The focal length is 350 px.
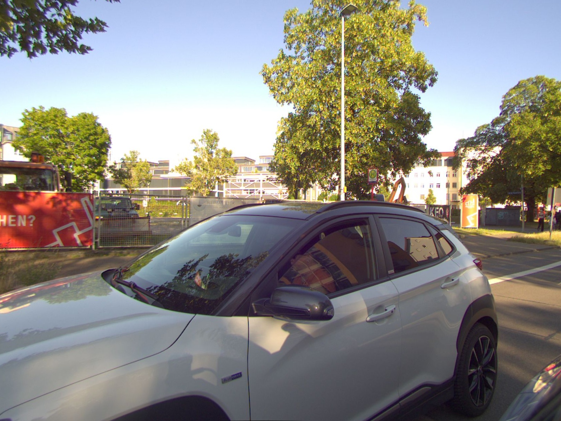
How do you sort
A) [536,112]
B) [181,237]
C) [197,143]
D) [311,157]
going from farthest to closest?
[197,143], [536,112], [311,157], [181,237]

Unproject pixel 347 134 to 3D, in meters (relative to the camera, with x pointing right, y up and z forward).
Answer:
(2.79, 3.07, 14.68)

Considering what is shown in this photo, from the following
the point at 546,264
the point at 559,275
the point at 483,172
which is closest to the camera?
the point at 559,275

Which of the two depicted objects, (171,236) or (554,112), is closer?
(171,236)

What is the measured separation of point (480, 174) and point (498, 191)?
471 centimetres

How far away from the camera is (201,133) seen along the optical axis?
1263 inches

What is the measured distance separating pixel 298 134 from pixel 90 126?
19151mm

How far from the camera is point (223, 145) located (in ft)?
104

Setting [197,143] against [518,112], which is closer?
[518,112]

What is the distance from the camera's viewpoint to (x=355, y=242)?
3.65 metres

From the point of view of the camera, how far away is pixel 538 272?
9.39 m

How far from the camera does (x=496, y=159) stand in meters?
40.3

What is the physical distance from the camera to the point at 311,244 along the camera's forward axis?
148 inches

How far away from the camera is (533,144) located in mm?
20852

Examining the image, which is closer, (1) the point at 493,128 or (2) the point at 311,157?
(2) the point at 311,157

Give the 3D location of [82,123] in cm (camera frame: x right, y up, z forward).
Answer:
(-1581, 668, 2692)

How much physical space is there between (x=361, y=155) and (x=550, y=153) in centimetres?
1403

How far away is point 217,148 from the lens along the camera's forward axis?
104ft

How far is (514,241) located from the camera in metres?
18.4

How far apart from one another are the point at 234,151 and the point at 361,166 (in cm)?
1658

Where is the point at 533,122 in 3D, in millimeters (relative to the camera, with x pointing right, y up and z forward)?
(15011, 5019, 21417)

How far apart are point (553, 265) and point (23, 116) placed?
32.8 m

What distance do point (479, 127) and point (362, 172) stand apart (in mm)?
29548
